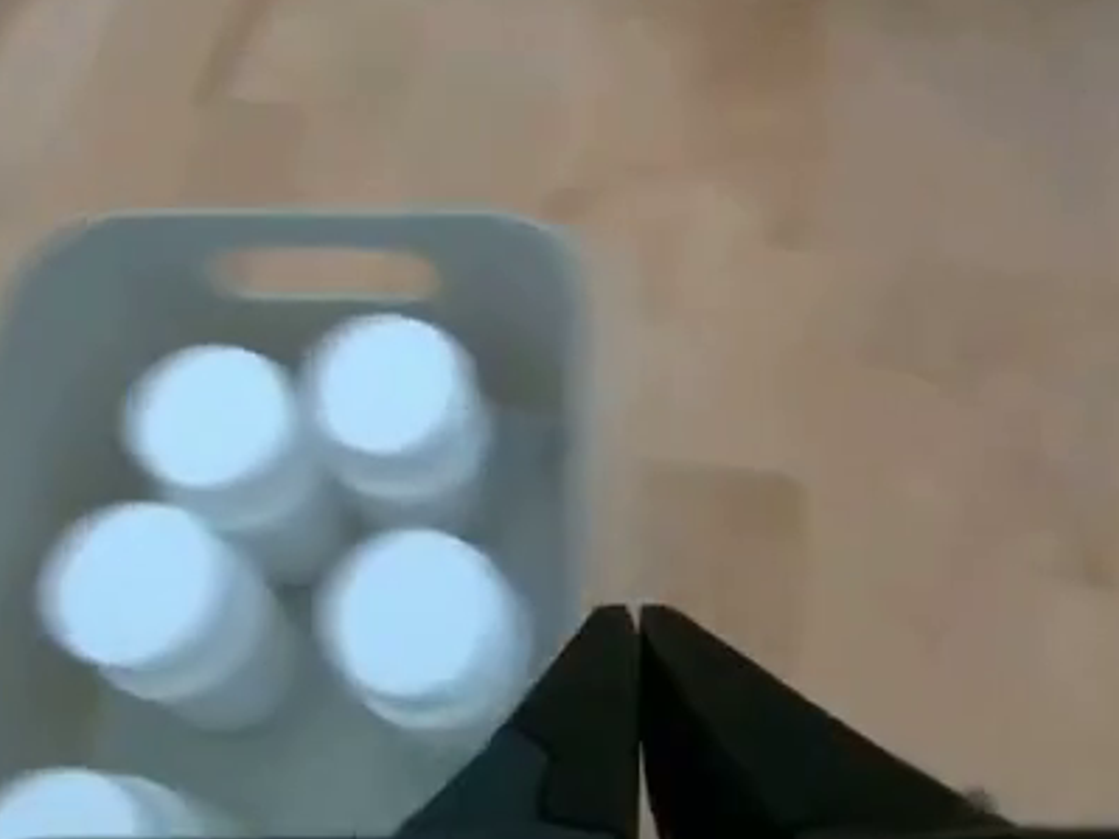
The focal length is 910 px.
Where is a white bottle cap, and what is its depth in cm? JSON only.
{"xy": [65, 803], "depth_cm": 16.8}
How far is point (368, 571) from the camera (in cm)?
19.1
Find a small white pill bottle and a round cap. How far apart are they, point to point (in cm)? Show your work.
Small white pill bottle: at (396, 405), depth: about 20.4 cm
Round cap: at (413, 604), depth: about 18.7 cm
Gap in the image plane: about 4.3 cm
Depth gap = 20.4 - 18.7 = 1.7 cm
Distance = sqrt(gap in the image plane^2 + depth gap^2) = sqrt(4.3^2 + 1.7^2) = 4.6 cm
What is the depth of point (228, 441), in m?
0.201
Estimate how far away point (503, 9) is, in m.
0.365
